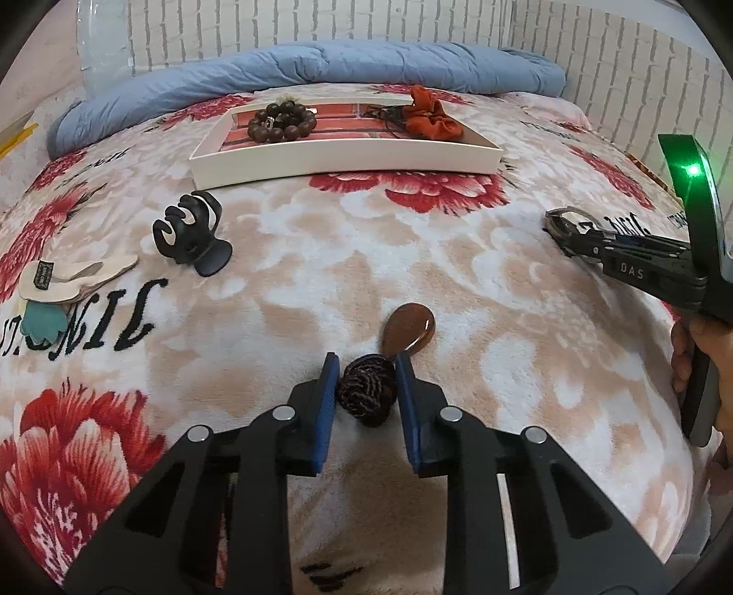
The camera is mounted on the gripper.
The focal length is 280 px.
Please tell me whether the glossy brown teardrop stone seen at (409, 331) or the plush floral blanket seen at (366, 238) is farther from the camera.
The plush floral blanket.

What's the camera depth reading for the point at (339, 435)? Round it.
4 inches.

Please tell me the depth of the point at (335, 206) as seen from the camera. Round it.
9 inches.

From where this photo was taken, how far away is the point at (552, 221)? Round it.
9 inches.

